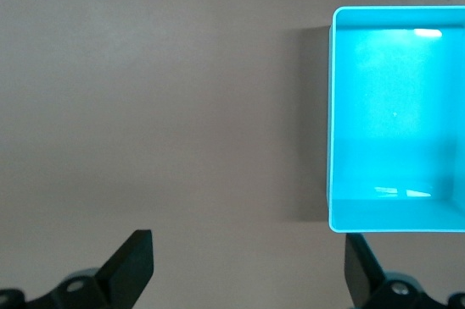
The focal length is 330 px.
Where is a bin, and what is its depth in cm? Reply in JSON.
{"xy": [407, 110], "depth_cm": 55.5}
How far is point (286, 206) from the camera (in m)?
0.59
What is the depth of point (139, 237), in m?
0.14
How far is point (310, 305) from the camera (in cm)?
61.8
